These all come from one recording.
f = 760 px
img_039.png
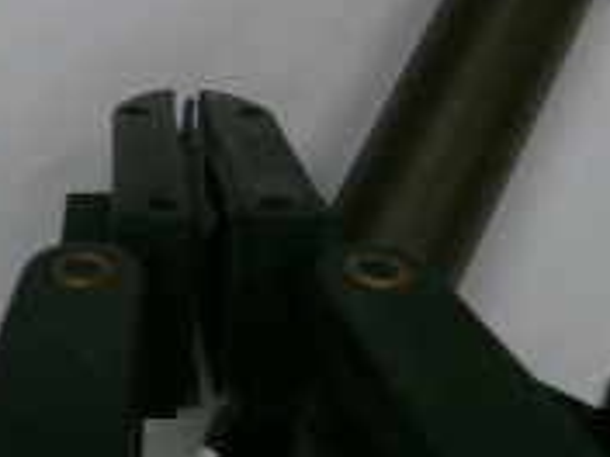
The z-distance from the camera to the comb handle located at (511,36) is 11.5 cm.
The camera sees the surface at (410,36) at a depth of 12.6 cm.
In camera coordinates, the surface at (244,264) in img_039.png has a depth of 7.9 cm.
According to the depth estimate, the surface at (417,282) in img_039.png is 7.4 cm from the camera.
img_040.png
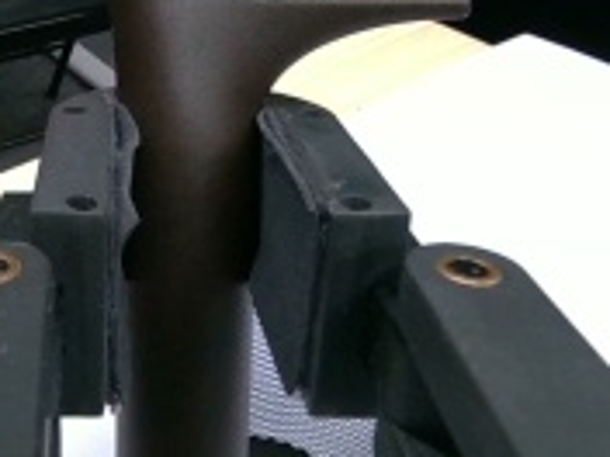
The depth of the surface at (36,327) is 6.2 cm.
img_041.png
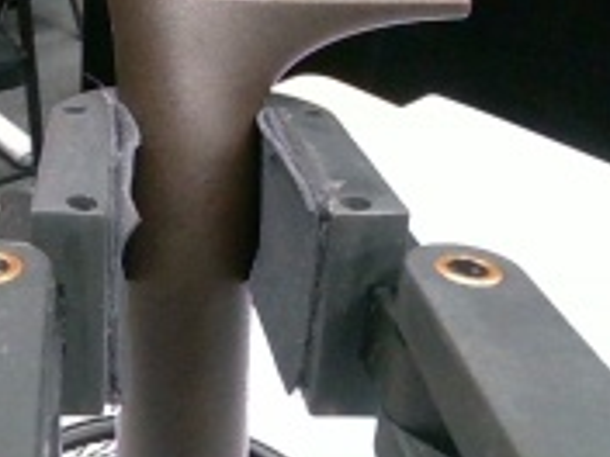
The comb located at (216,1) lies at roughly 9.5 cm from the camera.
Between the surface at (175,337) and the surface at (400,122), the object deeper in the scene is the surface at (400,122).
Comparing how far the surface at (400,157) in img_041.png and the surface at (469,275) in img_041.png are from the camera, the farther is the surface at (400,157) in img_041.png.
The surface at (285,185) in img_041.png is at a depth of 9.2 cm.
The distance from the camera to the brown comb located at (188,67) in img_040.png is 9.4 cm.
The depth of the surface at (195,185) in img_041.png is 9.9 cm.
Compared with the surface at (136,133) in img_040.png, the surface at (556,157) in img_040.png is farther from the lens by 38.3 cm.
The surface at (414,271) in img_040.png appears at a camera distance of 7.7 cm.
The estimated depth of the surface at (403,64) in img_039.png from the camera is 12.5 cm.
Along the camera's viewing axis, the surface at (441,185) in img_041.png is 46.7 cm out.
